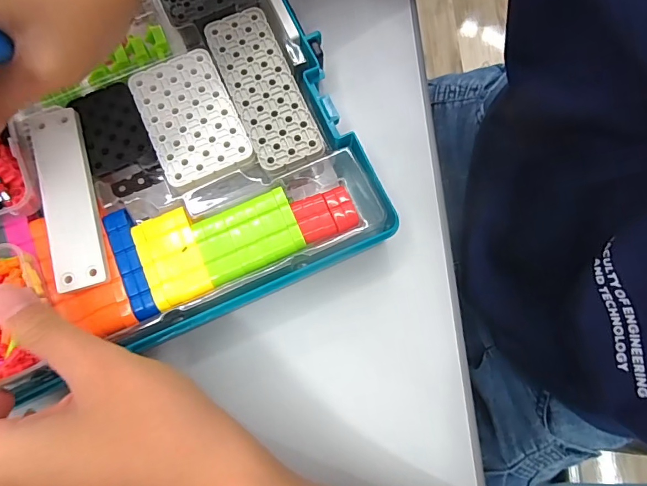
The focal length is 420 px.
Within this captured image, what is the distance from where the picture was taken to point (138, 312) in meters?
0.22

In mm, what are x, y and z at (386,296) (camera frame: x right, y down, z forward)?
(39, 34, 265)

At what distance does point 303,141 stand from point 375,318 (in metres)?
0.12

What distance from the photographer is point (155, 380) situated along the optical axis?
0.555 feet

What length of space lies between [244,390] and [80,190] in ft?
0.48

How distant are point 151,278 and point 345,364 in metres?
0.12

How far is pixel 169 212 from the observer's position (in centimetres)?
23.3

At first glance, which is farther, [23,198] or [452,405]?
[452,405]

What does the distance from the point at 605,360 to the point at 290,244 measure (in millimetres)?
172

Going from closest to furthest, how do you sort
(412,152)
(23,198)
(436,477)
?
(23,198), (436,477), (412,152)

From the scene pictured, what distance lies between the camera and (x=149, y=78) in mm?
245

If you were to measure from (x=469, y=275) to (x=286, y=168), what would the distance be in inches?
8.59

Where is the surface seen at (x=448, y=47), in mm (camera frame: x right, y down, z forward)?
(284, -444, 965)

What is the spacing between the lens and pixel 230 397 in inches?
9.82

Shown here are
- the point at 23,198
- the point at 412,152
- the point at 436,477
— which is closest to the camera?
the point at 23,198

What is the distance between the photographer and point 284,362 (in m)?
0.26

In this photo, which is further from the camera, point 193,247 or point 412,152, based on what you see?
point 412,152

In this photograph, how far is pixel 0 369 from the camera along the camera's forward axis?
19.1 centimetres

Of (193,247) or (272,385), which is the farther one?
(272,385)

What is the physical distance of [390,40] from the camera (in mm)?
303

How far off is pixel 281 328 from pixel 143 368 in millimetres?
99

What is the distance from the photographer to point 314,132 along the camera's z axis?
24.0cm

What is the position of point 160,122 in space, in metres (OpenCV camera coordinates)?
(-0.094, -0.069, 0.240)
